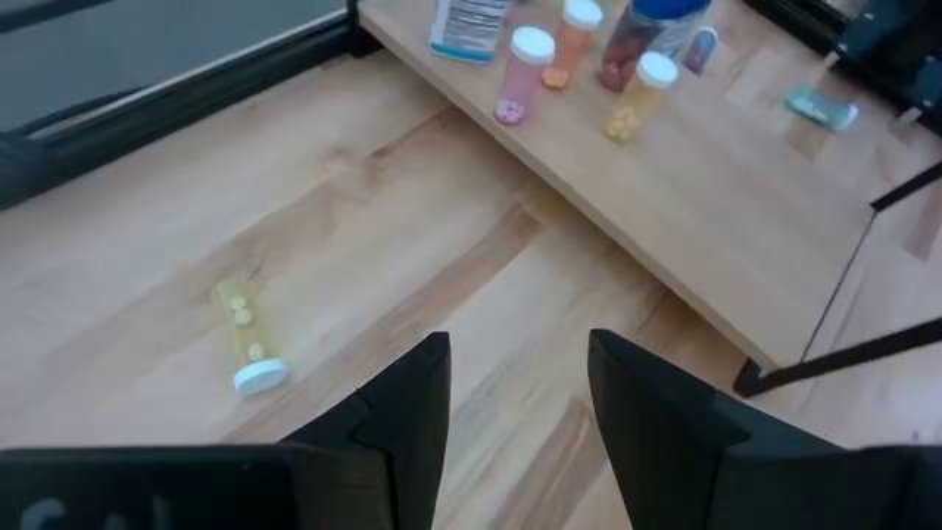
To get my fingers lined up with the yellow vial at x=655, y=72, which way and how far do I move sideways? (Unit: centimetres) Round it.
It comes to 10 centimetres to the right.
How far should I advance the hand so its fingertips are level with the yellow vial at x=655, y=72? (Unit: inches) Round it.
9 inches from the fingertips.
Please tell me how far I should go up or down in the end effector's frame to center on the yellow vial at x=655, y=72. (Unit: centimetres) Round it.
The gripper should go 7 centimetres up.
